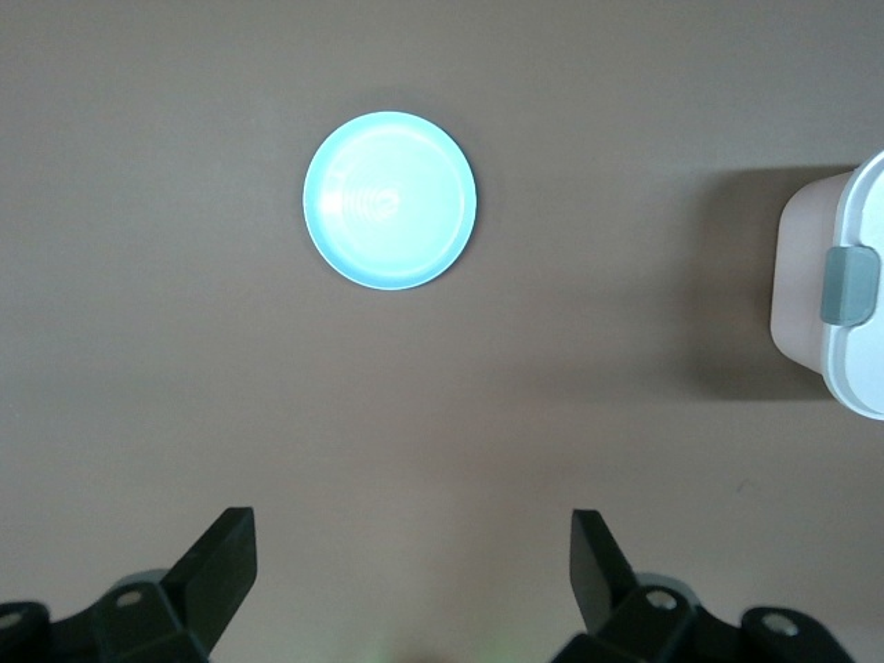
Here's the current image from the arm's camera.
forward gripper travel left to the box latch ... 28.0 cm
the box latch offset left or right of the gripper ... Right: 33.9 cm
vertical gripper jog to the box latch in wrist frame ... Up: 8.1 cm
